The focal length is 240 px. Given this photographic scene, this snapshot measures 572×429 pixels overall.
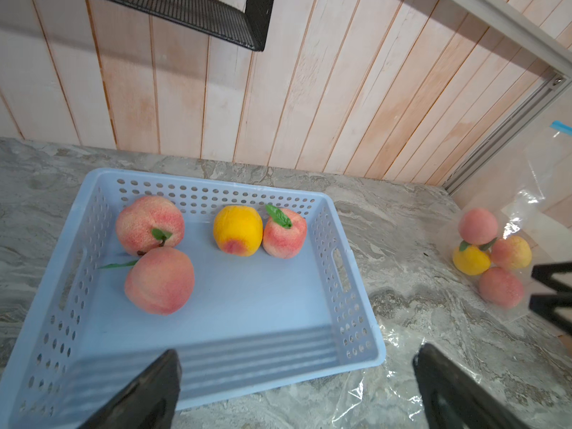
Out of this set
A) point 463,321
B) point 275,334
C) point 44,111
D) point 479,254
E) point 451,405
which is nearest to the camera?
point 451,405

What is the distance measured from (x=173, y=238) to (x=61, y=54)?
0.266 meters

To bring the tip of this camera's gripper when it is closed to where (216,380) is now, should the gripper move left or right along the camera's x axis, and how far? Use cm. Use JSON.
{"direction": "left", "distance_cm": 8.6}

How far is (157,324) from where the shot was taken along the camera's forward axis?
0.976 ft

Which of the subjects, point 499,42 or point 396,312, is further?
point 499,42

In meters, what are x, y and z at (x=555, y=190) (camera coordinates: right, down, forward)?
(0.650, -0.054, 0.543)

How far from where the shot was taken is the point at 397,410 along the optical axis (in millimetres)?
315

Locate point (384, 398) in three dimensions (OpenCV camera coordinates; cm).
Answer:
(13.7, 23.9, 32.0)

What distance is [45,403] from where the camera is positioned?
213 mm

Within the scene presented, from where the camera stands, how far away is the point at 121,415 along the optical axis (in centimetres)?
6.5

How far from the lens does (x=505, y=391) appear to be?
379mm

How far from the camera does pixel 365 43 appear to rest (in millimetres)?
411

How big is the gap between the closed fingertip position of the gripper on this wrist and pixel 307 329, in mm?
276

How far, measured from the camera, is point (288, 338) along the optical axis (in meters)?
0.332

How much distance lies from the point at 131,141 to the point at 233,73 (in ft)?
0.697

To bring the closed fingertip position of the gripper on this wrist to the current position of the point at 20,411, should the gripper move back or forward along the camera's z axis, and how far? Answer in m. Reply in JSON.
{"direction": "forward", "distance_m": 0.090}

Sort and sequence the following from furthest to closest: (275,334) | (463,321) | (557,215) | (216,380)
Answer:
(557,215)
(463,321)
(275,334)
(216,380)

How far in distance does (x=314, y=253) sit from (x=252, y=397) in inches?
8.73

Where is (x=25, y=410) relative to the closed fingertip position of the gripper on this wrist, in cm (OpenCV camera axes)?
(-20.2, 8.7, 9.5)

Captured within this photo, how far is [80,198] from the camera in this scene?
28.2 cm

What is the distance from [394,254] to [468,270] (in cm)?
18.2

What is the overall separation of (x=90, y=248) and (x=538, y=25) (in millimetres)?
826

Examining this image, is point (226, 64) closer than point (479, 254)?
Yes

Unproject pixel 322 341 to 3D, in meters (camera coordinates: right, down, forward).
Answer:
(0.053, 0.173, 0.342)

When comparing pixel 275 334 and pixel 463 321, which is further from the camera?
pixel 463 321

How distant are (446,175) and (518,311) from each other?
408mm

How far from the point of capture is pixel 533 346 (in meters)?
0.460
